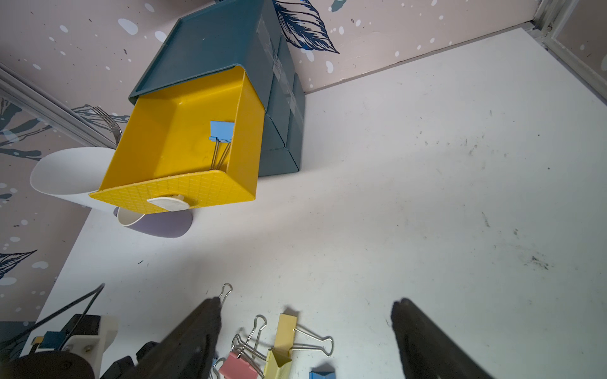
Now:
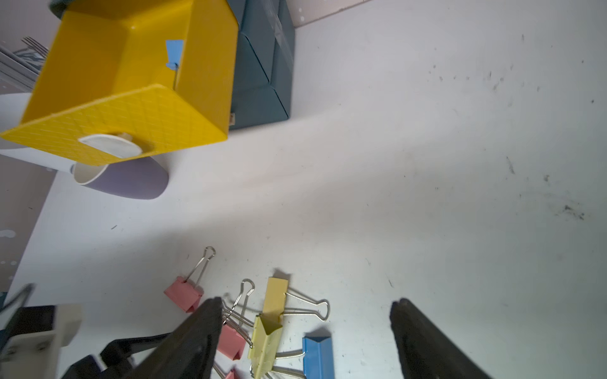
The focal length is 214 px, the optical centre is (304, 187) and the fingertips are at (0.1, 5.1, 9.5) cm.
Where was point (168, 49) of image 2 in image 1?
[211, 127]
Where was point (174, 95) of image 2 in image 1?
[225, 176]
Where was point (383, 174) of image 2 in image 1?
[379, 223]
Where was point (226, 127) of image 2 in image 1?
[255, 190]
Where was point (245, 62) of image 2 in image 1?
[267, 132]
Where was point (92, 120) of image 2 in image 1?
[160, 187]
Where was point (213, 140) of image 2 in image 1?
[244, 200]
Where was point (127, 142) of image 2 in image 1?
[181, 202]
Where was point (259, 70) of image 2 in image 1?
[277, 137]
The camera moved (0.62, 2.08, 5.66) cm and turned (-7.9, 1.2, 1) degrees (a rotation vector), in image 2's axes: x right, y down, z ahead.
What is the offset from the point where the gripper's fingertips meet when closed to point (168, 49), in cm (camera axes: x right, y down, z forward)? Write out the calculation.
In image 1: (211, 127)
Lens distortion: small, but non-square pixels can throw off triangulation
Depth by eye ≈ 22.2 cm
Right of the camera ≈ -14.2 cm
Down from the camera ≈ -13.4 cm
From the fingertips = (right, down, depth) - fingertips = (-14.2, -13.4, 22.2) - (0.1, 5.1, 9.5) = (-14.3, -18.5, 12.7) cm
Between the fingers? no
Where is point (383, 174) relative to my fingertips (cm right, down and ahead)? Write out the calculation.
In image 1: (379, 223)
Lens distortion: small, but non-square pixels can throw off triangulation
Depth by eye ≈ 29.2 cm
Right of the camera = (x - centre x) × depth / focal length = (383 - 304) × 29.2 / 214 = 10.8 cm
Down from the camera = (y - centre y) × depth / focal length = (174 - 187) × 29.2 / 214 = -1.8 cm
From the fingertips = (right, down, depth) - fingertips = (10.8, -1.8, 29.2) - (0.1, 5.1, 9.5) = (10.7, -6.9, 19.7) cm
Between the fingers? no
